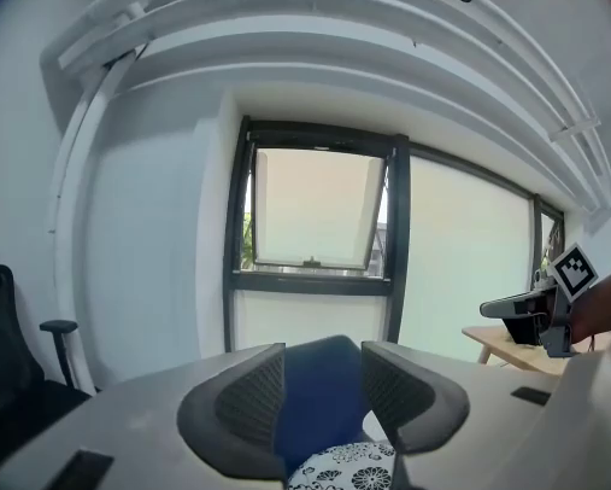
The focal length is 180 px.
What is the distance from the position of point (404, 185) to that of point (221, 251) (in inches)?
39.21

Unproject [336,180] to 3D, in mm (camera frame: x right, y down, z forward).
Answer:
(187, -394, 1064)

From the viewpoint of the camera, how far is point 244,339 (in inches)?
36.95

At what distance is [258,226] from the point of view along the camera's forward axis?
3.696 ft

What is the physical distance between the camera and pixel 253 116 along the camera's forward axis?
0.857m

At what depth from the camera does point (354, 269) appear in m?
1.180

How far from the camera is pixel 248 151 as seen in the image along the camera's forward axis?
0.907 metres

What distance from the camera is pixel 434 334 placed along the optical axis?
3.125 feet

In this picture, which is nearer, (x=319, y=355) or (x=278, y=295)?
(x=319, y=355)

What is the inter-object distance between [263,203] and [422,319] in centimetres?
122.4

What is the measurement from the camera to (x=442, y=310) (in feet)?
3.144

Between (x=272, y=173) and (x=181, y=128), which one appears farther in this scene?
(x=272, y=173)

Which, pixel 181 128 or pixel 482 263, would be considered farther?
pixel 482 263

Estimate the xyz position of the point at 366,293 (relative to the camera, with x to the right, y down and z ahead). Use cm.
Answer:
(32.2, 25.6, 90.0)

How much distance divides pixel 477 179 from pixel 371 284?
45.25 inches

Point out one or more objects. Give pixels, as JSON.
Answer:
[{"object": "chair", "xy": [319, 395]}]

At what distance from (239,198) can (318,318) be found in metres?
0.757

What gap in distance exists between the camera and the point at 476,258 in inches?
38.33
